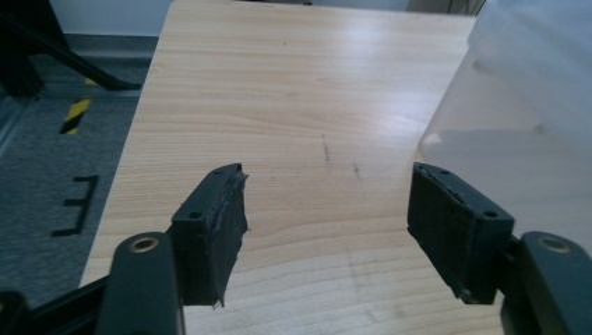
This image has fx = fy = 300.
> Pixel x=344, y=304 or pixel x=130, y=182: which one is nearer the camera?
1: pixel x=344, y=304 2: pixel x=130, y=182
1: pixel x=344, y=304
> Would the box @ x=517, y=131 be farther from the viewpoint than pixel x=30, y=122?
1: Yes 2: No
2: No
> i need the depth for pixel x=415, y=74
1: 8.8 inches 2: 13.2 inches 3: 3.9 inches 4: 5.8 inches
2: 13.2 inches
> From this vantage point, how far off is pixel x=536, y=23?
1: 19.9 inches 2: 10.9 inches 3: 6.0 inches
3: 6.0 inches
> Determine the distance from pixel x=536, y=23 to the box @ x=517, y=131.
1: 1.2 inches 2: 3.8 inches 3: 0.7 inches 4: 2.2 inches
4: 2.2 inches
